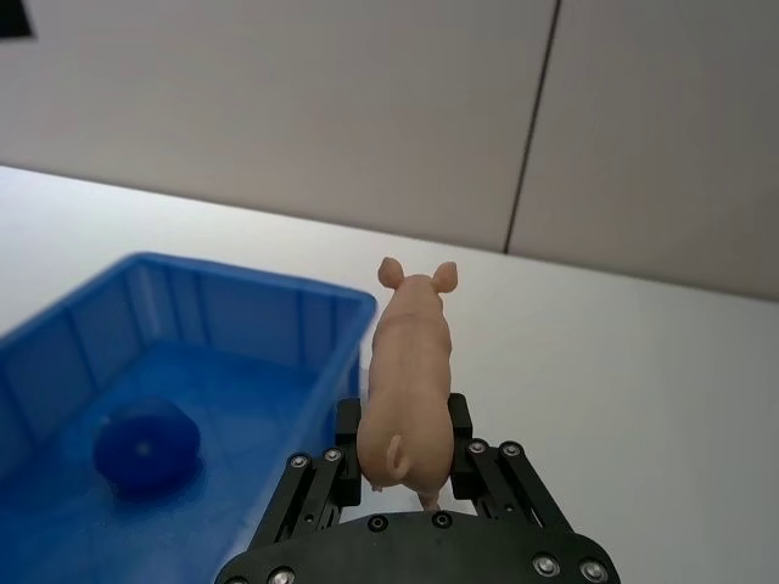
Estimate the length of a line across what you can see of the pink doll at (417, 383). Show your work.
Real span: about 2.8 cm
Endpoints: (368, 380), (450, 386)
Span in pixels = sqrt((450 - 368)^2 + (386 - 380)^2) = 82 px
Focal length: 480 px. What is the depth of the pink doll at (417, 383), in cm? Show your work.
Depth = focal length * real span / span in pixels = 480 * 2.8 / 82 = 16.4 cm
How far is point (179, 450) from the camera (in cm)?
25.9
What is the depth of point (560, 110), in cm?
44.6
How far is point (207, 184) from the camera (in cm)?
58.4
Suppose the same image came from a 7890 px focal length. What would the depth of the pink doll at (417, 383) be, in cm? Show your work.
Depth = focal length * real span / span in pixels = 7890 * 2.8 / 82 = 269.4 cm
